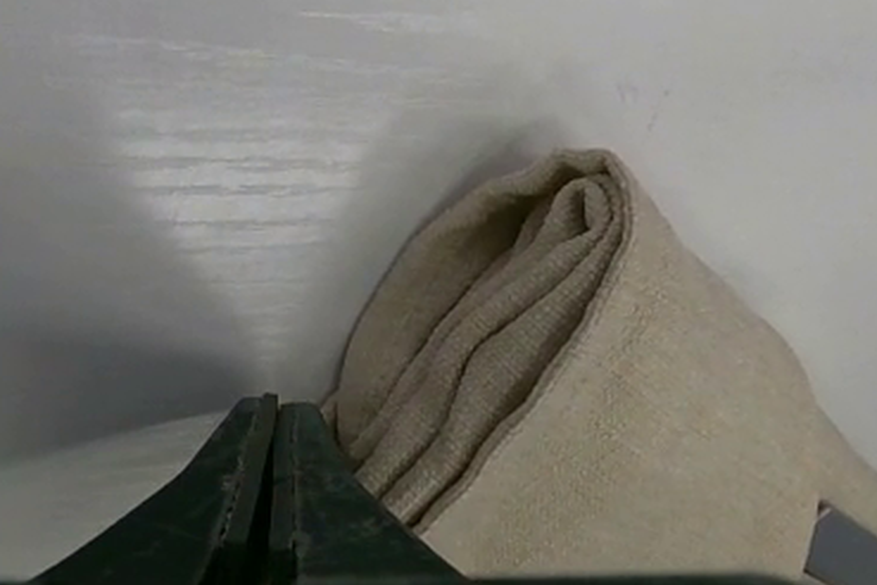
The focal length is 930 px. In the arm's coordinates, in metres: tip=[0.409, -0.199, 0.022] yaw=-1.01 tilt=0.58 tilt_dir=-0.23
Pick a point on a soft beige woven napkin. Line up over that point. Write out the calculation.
Soft beige woven napkin: at (562, 400)
Spot straight below the gripper: (256, 388)
Offset right in the picture ~ 0.037 m
Offset up in the picture ~ 0.006 m
Picture right, in the arm's axes = (cos(yaw), sin(yaw)) = (cos(-1.01), sin(-1.01)) = (0.532, -0.847)
Picture up, in the arm's axes = (-sin(yaw), cos(yaw)) = (0.847, 0.532)
Move = offset right * picture right + offset up * picture up = 0.037 * (0.532, -0.847) + 0.006 * (0.847, 0.532) = (0.025, -0.028) m
New position = tip + move = (0.409, -0.199) + (0.025, -0.028) = (0.434, -0.227) m
Distance to move = sqrt(0.025**2 + (-0.028)**2) = 0.038 m
Lined up before the move (within 0.02 m)? 0.038 >= 0.02, so no
